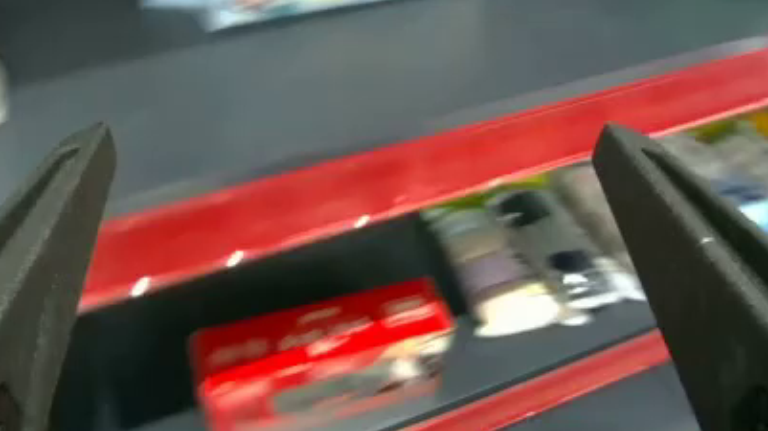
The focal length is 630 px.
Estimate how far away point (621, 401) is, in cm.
109.2
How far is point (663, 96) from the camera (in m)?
0.393
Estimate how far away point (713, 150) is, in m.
0.910
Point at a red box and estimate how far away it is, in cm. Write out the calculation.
Location: (301, 366)
Opposite edges: (200, 393), (450, 334)
Size in the image = √((450 − 200)² + (393 − 334)²) = 257 px
Physical size ≈ 24.5 cm
Distance from the camera = focal length × physical size / size in the image = 630 × 24.5 / 257 = 60.1 cm
